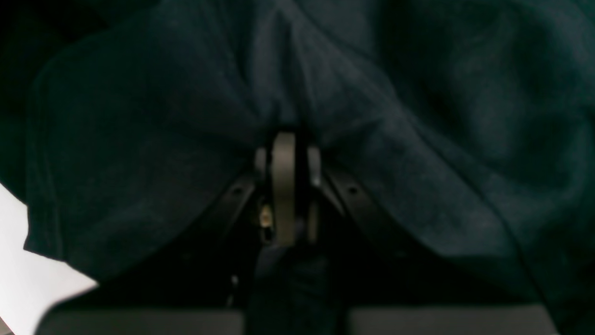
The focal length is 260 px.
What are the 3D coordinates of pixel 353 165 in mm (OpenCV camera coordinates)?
(22, -1, 106)

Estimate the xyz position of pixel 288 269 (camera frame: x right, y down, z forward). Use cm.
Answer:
(-0.4, 4.2, 10.9)

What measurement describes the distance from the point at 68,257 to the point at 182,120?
0.080 m

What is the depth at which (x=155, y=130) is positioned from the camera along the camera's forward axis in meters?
0.114

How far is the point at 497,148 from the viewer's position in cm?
10.4

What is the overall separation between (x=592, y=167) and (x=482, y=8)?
0.246 ft

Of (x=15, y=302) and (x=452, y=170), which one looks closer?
(x=452, y=170)

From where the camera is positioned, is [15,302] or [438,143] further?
[15,302]

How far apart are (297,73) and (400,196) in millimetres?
64

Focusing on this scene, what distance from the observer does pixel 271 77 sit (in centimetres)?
10.3

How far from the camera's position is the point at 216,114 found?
10.7 centimetres

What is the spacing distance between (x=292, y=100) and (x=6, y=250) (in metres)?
0.190

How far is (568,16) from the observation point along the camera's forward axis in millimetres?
92

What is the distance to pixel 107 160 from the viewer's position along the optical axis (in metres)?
0.115

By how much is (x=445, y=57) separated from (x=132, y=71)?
125 millimetres

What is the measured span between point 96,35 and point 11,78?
0.051 meters

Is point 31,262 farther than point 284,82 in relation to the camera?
Yes

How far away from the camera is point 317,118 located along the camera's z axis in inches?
4.05

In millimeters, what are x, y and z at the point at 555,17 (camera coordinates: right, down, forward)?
(92, -54, 92)

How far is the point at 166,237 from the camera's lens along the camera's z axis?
0.375 feet

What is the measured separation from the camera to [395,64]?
0.339ft
